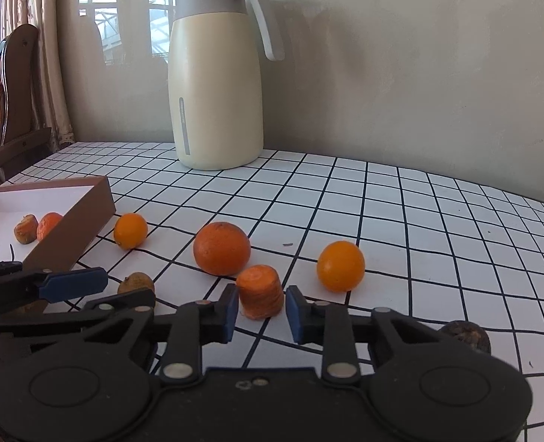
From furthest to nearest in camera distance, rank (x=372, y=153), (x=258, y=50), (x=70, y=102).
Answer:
(x=70, y=102) > (x=372, y=153) > (x=258, y=50)

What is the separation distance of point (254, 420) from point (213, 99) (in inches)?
13.64

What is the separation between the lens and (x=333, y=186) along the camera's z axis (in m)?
0.33

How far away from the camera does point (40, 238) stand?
206 millimetres

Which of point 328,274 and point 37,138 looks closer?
point 328,274

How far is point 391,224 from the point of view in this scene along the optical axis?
26.2cm

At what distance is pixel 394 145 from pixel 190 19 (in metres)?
0.35

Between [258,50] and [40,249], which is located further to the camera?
[258,50]

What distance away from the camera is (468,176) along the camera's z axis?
0.38m

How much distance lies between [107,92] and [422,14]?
67.4 cm

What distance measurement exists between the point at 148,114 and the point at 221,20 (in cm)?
33.1

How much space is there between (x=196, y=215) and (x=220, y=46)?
210 mm

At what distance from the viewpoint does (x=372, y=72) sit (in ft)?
1.18

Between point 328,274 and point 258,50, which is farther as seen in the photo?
point 258,50

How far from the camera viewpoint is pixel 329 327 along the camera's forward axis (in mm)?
79

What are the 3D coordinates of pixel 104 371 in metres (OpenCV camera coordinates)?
(-0.038, 0.034, 0.048)

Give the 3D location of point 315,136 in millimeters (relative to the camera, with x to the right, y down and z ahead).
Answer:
(72, -141, 444)

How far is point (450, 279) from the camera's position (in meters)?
0.19

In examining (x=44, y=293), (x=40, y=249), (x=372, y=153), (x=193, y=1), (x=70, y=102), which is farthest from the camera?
(x=70, y=102)

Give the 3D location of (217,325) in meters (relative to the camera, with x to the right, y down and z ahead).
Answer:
(-0.019, 0.036, 0.090)

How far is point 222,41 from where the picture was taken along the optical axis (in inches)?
11.38

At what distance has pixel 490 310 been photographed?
0.16 m

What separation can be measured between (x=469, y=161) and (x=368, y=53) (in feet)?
0.77
